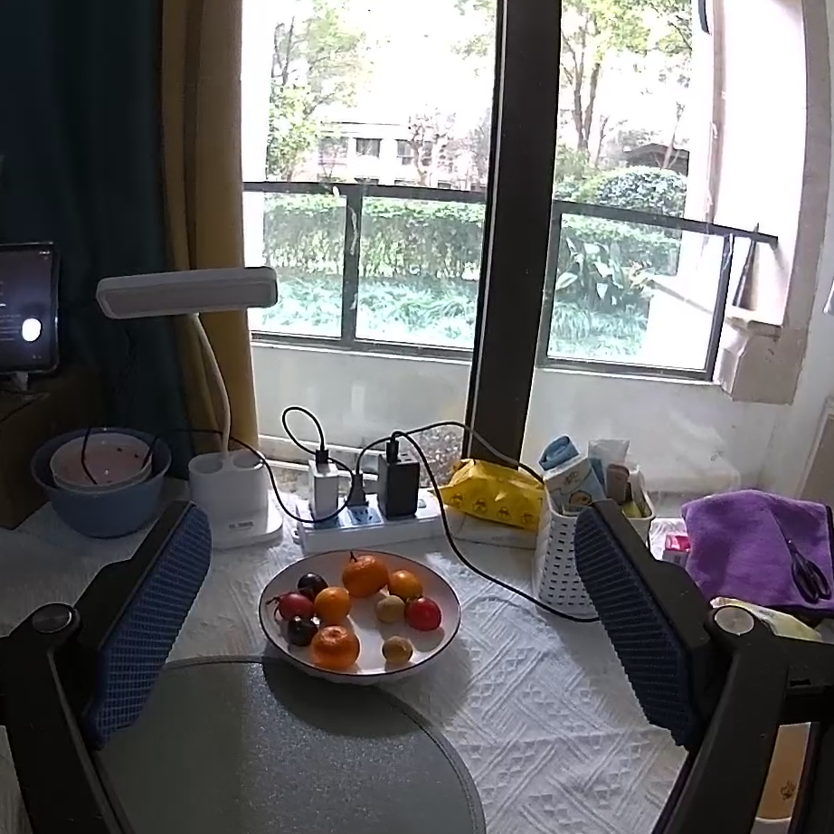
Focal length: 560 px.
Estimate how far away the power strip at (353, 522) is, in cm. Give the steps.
Physical span ≈ 16.2 cm
Opposite edges: (297, 530), (440, 512)
Span in the image = √((440 − 297)² + (530 − 512)²) = 144 px
Depth = focal length × physical span ÷ span in the image = 560 × 16.2 ÷ 144 = 63.0 cm
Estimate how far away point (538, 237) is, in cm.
60.7
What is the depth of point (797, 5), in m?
1.39
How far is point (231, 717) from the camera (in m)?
0.34
